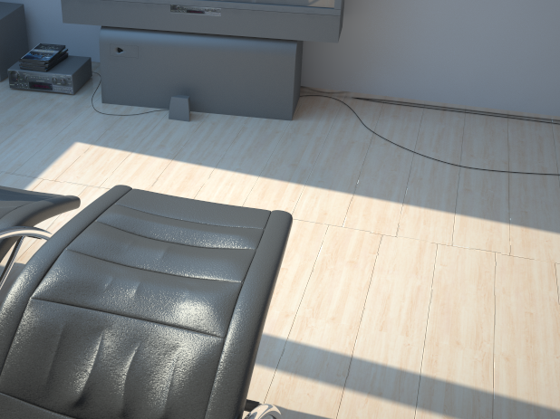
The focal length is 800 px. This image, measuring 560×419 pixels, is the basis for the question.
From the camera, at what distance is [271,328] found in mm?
3152

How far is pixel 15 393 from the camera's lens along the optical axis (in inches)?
80.2

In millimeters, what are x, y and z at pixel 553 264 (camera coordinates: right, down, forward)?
(1186, 238, 3642)

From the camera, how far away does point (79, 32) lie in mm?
5433

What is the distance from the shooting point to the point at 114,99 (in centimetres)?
497

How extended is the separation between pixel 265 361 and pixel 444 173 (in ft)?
5.94

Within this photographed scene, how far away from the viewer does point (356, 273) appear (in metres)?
3.51

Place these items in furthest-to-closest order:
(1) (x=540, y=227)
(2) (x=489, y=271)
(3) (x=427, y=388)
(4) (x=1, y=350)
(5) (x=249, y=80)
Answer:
(5) (x=249, y=80) → (1) (x=540, y=227) → (2) (x=489, y=271) → (3) (x=427, y=388) → (4) (x=1, y=350)

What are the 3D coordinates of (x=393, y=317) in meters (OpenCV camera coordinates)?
(0.45, 0.43, 3.26)

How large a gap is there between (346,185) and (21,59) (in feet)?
7.63

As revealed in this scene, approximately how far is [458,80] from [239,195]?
1.76 m

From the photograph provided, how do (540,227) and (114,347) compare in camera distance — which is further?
(540,227)

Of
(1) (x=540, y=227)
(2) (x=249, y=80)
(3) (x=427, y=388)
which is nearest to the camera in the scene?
(3) (x=427, y=388)

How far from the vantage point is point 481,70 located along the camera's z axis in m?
4.94

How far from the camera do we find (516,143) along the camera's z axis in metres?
4.71

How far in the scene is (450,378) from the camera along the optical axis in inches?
117

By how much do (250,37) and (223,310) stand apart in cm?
291

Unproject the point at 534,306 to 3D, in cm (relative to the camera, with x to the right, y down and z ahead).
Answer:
(102, 39, 337)

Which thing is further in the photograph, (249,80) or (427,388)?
(249,80)

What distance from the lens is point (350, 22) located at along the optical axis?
4973mm

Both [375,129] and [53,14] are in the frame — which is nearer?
[375,129]

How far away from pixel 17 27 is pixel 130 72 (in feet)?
3.49

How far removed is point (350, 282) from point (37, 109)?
97.2 inches
